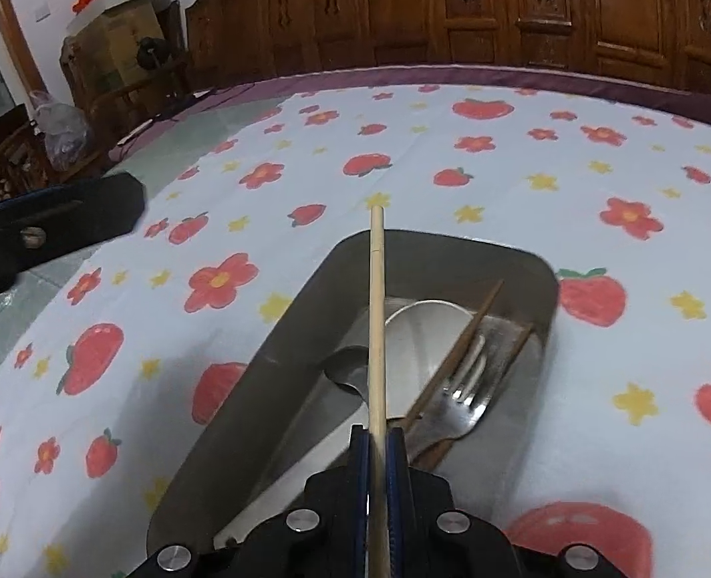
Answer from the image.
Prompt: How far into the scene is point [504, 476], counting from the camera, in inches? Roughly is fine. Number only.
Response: 7

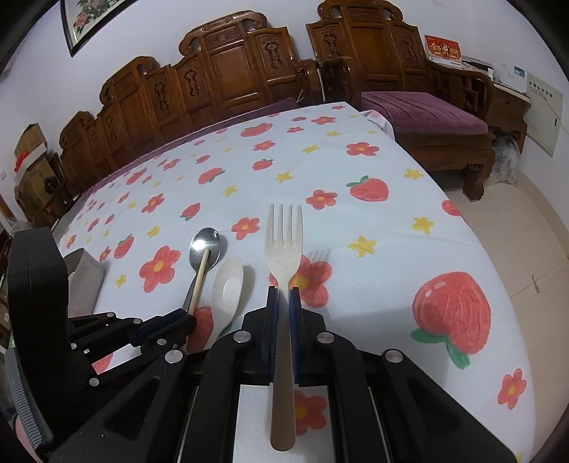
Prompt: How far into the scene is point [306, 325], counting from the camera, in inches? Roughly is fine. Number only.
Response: 4

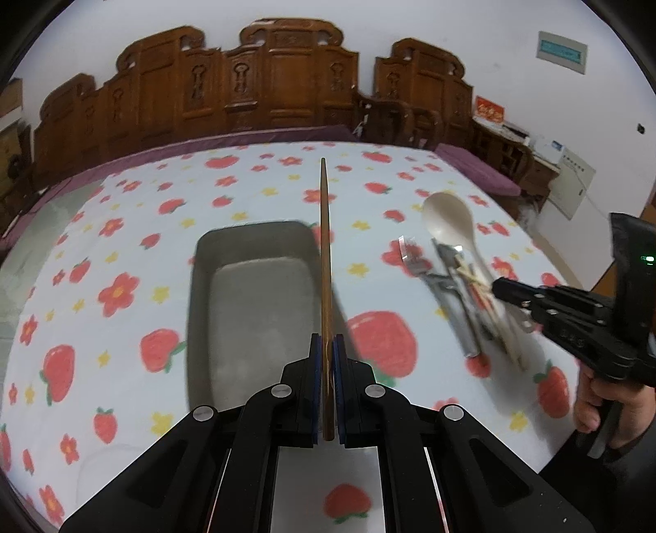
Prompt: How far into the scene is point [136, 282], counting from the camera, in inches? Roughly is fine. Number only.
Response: 10

